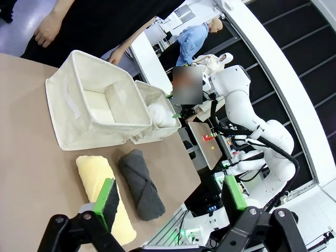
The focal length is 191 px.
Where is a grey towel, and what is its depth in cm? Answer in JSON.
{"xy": [142, 184], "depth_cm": 52.4}
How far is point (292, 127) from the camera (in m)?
3.761
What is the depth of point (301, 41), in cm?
318.8
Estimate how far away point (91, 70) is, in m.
0.515
